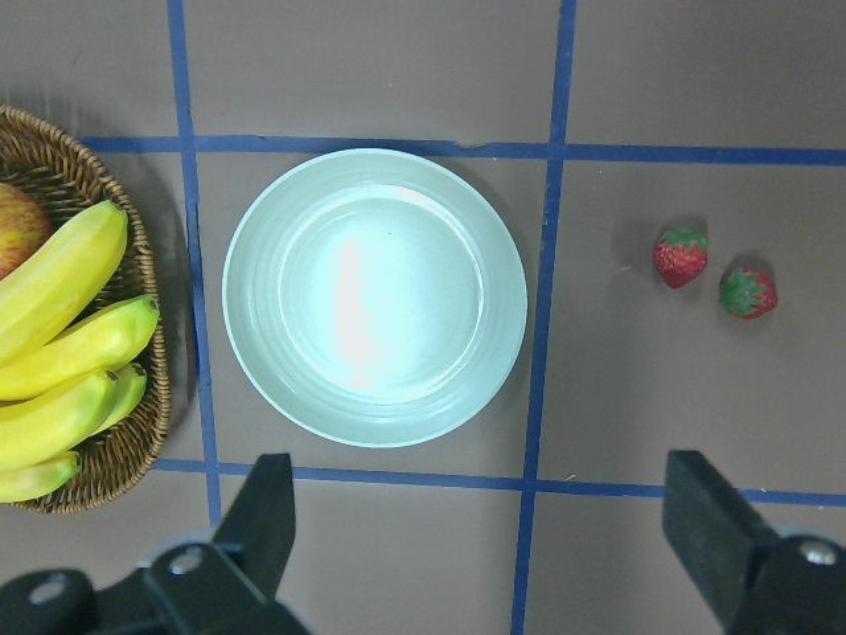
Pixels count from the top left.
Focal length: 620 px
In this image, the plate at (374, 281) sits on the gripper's left.
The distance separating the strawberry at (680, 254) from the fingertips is 268 millimeters.
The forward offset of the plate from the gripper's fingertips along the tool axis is 259 millimeters.
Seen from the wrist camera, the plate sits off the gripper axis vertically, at 9 millimeters up.
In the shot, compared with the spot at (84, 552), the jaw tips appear higher.
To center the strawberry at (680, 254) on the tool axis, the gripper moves 133 millimeters right and 30 millimeters up.
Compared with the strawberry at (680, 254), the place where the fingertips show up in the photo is lower.
